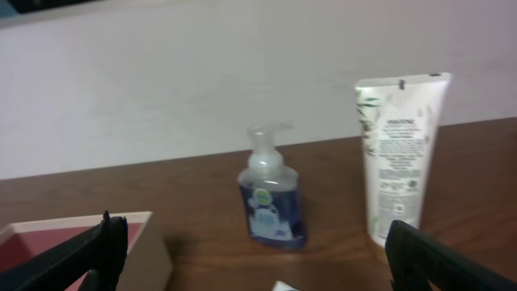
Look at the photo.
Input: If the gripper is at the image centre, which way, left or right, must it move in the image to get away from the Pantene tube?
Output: Left.
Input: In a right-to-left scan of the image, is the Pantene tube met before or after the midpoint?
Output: Before.
